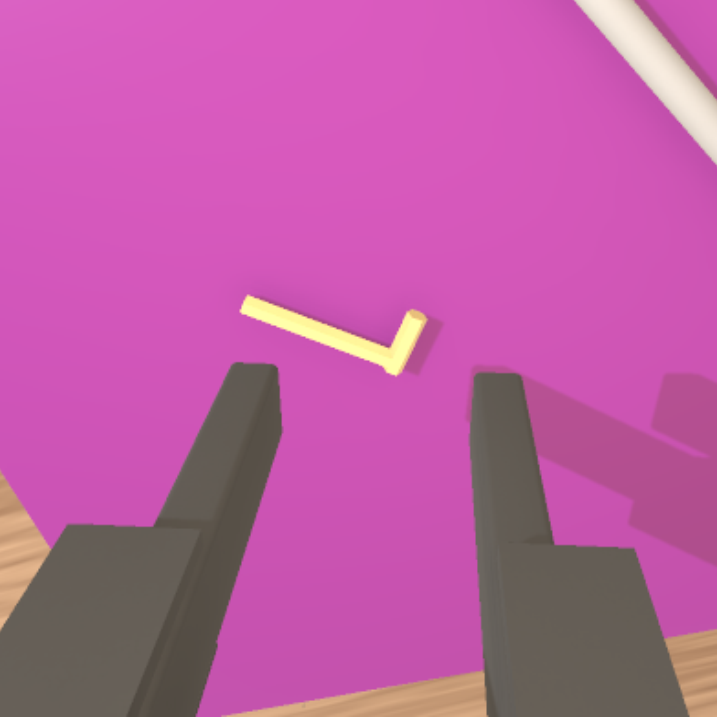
- From the tips of the fingers, how far is it to the pen? Roughly is fine. Tell me briefly.
- 104 mm away.
- In gripper-forward terms, how far away is the hex key from the tips? Roughly is fine. Tell me briefly.
- About 42 mm, forward only.
- Depth estimate for the point at (467, 251), please. Roughly is fine. Tell me briefly.
- I'd estimate 196 mm.
- Gripper-to-point at (467, 251) alignment offset, please. Roughly is fine. Tell me briefly.
- Move the gripper 22 mm right and 17 mm up.
